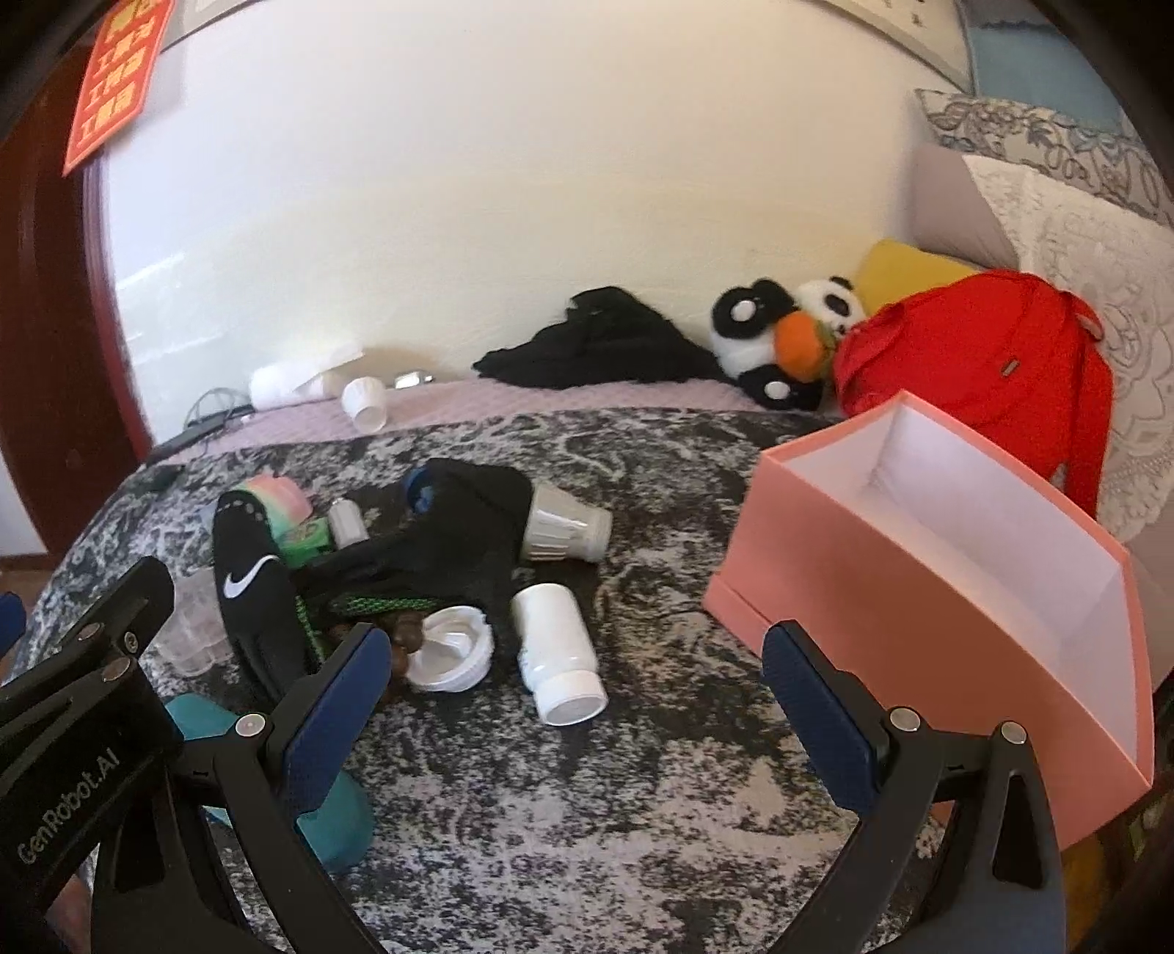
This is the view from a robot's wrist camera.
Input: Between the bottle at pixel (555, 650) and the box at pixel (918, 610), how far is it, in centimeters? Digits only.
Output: 19.5
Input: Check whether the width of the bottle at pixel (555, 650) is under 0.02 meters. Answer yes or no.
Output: No.
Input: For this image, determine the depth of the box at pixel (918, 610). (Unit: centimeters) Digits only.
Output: 16.9
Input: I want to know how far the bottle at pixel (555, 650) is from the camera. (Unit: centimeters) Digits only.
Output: 24.0
